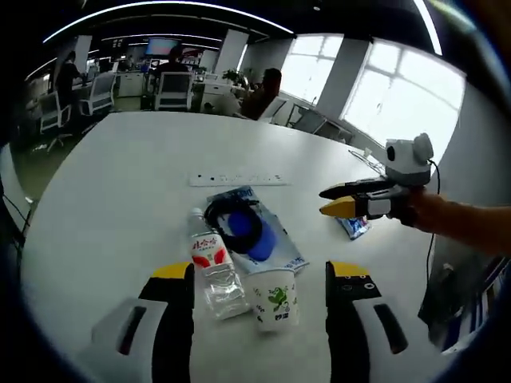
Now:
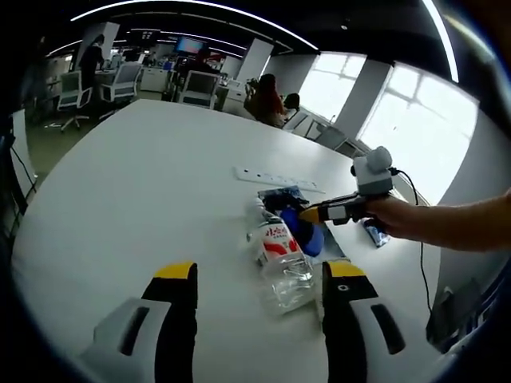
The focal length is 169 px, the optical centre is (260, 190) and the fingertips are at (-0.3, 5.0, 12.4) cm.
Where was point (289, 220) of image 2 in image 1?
[236, 224]
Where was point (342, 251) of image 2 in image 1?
[300, 252]
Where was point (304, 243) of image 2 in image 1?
[248, 248]
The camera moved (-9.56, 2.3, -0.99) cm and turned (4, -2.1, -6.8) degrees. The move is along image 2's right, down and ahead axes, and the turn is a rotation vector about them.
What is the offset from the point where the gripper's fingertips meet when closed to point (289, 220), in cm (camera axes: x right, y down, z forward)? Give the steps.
In image 1: (236, 224)
Lens distortion: small
Without the rotation = (236, 224) rotated by (-4, 2.1, 6.8) degrees = (237, 233)
Parallax in x = 237 - 289 = -52 px
Pixels from centre = 237 - 260 = -23 px
Depth = (focal length · move right - pixels from centre · move ahead) / parallax = (169 · (-9.56) - (-23) · (-0.99)) / (-52) = (-1615.64 - 22.77) / (-52) = -1638.41 / (-52) = 31.5 cm
Right of the camera ≈ 5.6 cm
Down from the camera ≈ 5.7 cm
From the fingertips = (right, down, depth) - fingertips = (5.6, 5.7, 31.5) - (-0.3, 5.0, 12.4) = (5.9, 0.7, 19.1) cm
If I closed now, would that point be between the fingertips? no
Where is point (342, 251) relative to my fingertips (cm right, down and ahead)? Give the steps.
In image 1: (300, 252)
Lens distortion: too large to triangulate
Estimated depth ≈ 29.5 cm
Right of the camera ≈ 16.7 cm
Down from the camera ≈ 12.3 cm
From the fingertips = (right, down, depth) - fingertips = (16.7, 12.3, 29.5) - (-0.3, 5.0, 12.4) = (17.0, 7.3, 17.1) cm
If I closed now, would that point be between the fingertips? no
